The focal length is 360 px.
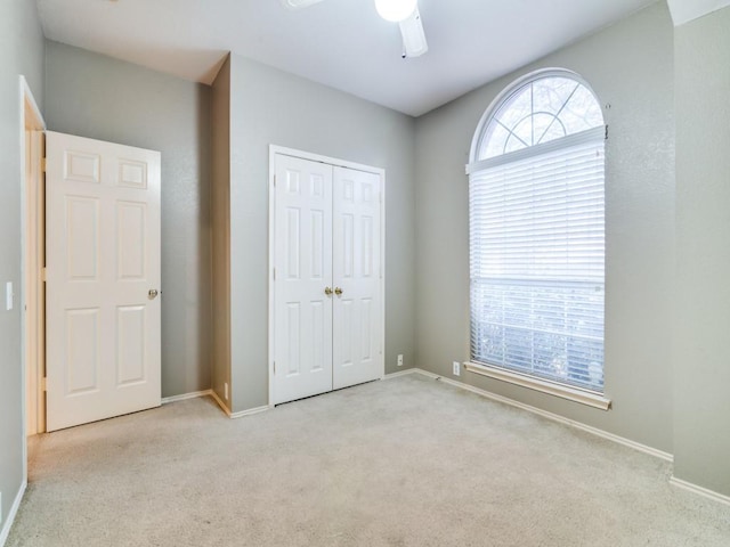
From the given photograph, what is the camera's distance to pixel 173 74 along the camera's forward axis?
10.1 ft

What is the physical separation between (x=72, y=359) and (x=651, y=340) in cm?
398

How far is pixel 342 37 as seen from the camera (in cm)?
258

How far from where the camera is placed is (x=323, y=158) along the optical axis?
3285 mm

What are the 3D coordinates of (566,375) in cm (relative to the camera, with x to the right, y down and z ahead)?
(154, 78, 274)

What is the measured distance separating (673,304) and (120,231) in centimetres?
377

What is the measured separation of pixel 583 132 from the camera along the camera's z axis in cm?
255

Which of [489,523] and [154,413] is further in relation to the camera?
[154,413]

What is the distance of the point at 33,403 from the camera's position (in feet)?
8.16

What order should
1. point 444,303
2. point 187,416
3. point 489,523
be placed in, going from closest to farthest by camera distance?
point 489,523 < point 187,416 < point 444,303

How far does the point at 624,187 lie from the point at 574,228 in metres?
0.40

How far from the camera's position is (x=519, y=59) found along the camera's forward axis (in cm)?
284

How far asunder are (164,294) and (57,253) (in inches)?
30.9

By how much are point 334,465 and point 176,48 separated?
317 centimetres

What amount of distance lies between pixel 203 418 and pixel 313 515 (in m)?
1.47

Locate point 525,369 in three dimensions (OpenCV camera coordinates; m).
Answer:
(1.34, 0.81, 2.99)

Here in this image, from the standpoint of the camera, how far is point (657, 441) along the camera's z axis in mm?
2230

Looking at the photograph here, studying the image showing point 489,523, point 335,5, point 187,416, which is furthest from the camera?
point 187,416

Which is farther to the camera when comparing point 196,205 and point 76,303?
point 196,205

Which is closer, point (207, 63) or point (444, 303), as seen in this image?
point (207, 63)

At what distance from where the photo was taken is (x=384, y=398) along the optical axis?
3.20 metres

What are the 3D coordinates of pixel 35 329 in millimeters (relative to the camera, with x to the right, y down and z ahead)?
(-2300, 395, 2498)

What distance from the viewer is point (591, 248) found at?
2549mm
